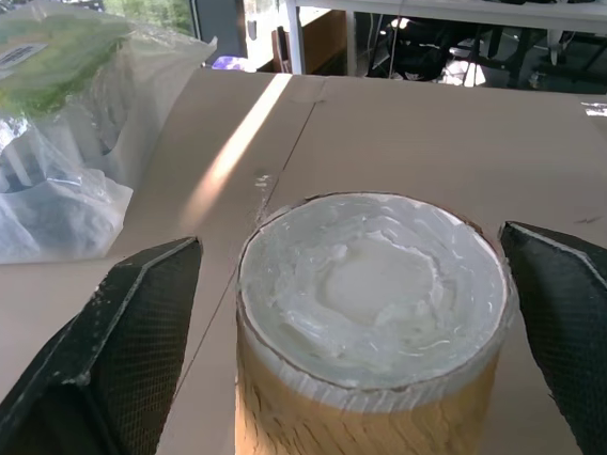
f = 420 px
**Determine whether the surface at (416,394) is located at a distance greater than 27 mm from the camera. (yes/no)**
Yes

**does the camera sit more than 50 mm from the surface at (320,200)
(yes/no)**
Yes

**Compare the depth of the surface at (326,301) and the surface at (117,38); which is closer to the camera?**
The surface at (326,301)

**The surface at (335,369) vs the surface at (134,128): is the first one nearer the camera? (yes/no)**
Yes

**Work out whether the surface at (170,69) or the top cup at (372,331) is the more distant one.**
The surface at (170,69)

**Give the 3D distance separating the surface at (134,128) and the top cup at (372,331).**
382 mm

